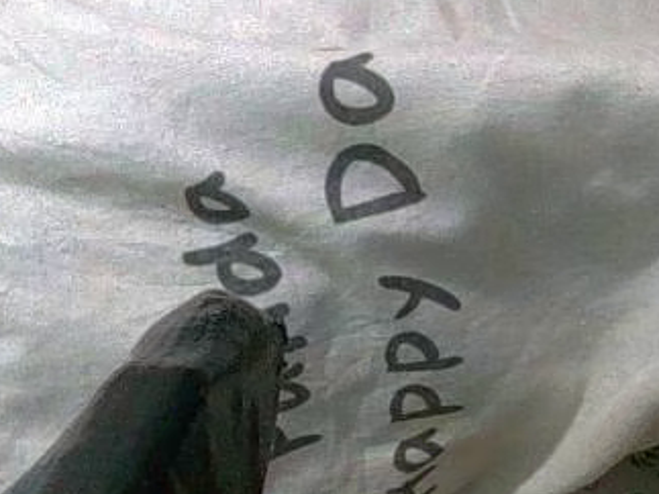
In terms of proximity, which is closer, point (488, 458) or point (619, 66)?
point (619, 66)

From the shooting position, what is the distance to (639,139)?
198mm

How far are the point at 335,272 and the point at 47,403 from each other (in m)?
0.08

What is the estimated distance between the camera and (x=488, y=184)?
0.20 m

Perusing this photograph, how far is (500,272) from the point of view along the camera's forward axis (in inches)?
8.38

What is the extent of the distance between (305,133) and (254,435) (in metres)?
0.12

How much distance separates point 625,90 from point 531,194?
0.110 ft

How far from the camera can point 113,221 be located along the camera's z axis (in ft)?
0.69

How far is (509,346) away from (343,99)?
0.264 feet

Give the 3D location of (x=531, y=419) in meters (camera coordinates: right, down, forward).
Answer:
(0.060, 0.051, 0.240)

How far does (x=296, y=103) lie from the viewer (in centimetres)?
20.0

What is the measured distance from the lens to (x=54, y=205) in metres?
0.21

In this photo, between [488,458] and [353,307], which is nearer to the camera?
[353,307]

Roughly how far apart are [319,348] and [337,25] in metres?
0.08

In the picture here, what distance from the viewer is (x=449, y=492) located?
26.2cm

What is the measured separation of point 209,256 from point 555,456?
125 millimetres

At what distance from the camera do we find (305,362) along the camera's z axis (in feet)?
0.72

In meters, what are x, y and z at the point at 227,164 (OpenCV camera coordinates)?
(-0.023, -0.019, 0.204)

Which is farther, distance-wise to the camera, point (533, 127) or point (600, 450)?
point (600, 450)

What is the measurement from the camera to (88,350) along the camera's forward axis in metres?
0.21

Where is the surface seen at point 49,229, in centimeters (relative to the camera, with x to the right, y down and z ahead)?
(-6.6, -0.4, 21.5)
